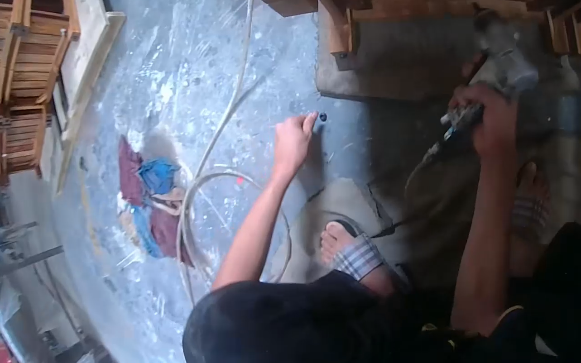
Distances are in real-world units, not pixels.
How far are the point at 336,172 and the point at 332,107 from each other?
0.14 m

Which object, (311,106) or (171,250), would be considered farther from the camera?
(171,250)

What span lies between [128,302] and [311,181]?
1180 mm

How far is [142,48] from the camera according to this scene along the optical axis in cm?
73.7

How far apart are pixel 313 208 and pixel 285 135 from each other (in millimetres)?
187

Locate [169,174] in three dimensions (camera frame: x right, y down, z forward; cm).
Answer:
(-35.6, -1.2, 76.1)

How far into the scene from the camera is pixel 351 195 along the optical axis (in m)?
0.55

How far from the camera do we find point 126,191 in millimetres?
874

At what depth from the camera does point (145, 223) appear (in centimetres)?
86.6

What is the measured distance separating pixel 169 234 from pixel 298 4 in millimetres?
780

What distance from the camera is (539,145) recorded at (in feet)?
1.26

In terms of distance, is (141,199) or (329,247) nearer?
(329,247)

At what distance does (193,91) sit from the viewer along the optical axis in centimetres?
67.4

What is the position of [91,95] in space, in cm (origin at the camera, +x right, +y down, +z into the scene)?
(-85.3, -31.7, 90.3)

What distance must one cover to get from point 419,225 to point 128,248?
3.431 feet

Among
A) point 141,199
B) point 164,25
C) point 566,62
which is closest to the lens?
point 566,62

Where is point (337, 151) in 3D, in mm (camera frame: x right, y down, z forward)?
(98, -62, 566)

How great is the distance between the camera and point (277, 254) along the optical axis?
26.67 inches

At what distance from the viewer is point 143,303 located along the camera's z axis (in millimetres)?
1029

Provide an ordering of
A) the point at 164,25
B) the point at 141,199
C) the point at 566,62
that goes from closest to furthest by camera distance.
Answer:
the point at 566,62 → the point at 164,25 → the point at 141,199

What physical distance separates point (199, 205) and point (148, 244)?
0.33 metres

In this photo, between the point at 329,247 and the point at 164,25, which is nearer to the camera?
the point at 329,247

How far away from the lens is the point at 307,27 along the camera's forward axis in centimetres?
52.7
